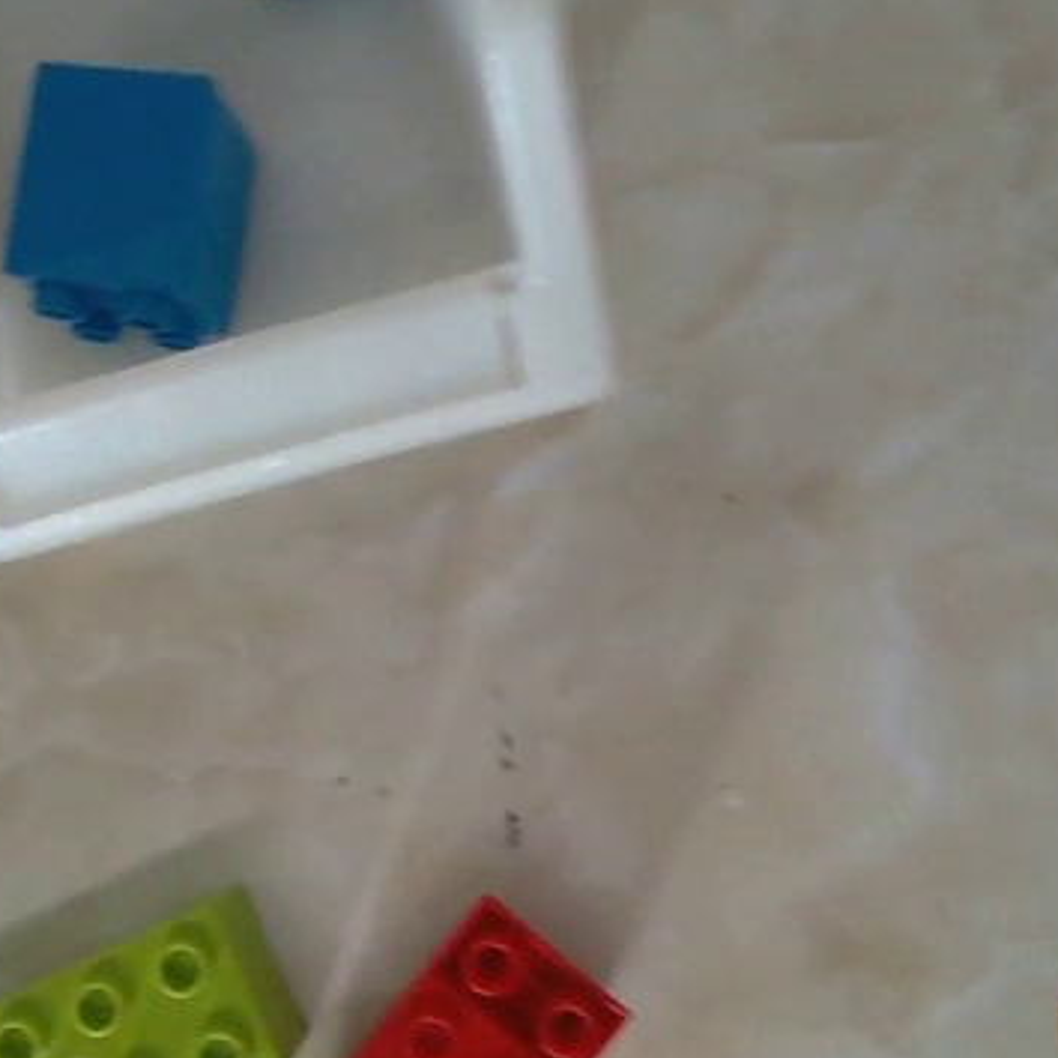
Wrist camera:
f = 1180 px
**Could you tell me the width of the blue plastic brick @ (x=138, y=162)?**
To grasp the blue plastic brick @ (x=138, y=162), the gripper must open about 4.2 centimetres.

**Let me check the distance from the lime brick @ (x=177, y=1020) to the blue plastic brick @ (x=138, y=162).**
The blue plastic brick @ (x=138, y=162) lies at a distance from the lime brick @ (x=177, y=1020) of about 14.7 centimetres.

